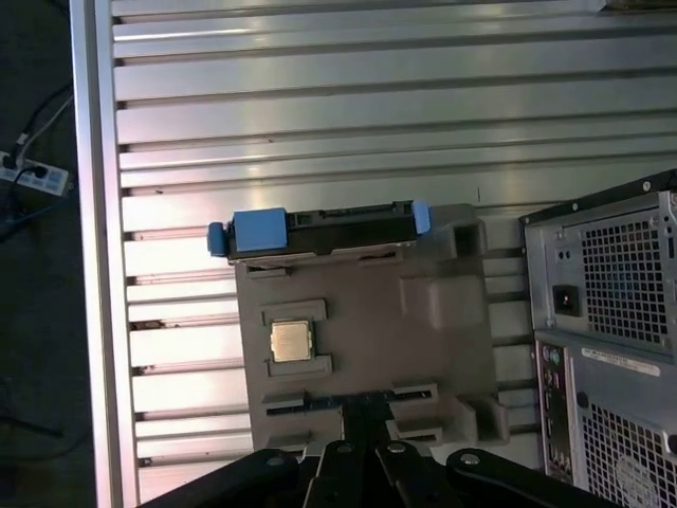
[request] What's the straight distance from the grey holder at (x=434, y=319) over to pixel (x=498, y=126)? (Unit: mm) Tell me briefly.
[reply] Taking depth into account, the grey holder at (x=434, y=319) and pixel (x=498, y=126) are 237mm apart.
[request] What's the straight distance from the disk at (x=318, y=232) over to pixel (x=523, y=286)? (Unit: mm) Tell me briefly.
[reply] Taking depth into account, the disk at (x=318, y=232) and pixel (x=523, y=286) are 242mm apart.
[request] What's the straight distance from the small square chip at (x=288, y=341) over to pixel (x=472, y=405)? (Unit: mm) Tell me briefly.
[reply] Taking depth into account, the small square chip at (x=288, y=341) and pixel (x=472, y=405) are 168mm apart.
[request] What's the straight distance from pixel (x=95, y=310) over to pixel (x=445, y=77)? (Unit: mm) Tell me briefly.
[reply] Taking depth into account, pixel (x=95, y=310) and pixel (x=445, y=77) are 379mm apart.
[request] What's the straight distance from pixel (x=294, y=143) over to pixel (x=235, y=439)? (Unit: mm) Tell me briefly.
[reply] Taking depth into account, pixel (x=294, y=143) and pixel (x=235, y=439) are 269mm apart.
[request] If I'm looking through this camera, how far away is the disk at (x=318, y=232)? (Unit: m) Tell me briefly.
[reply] The disk at (x=318, y=232) has a depth from the camera of 0.220m.
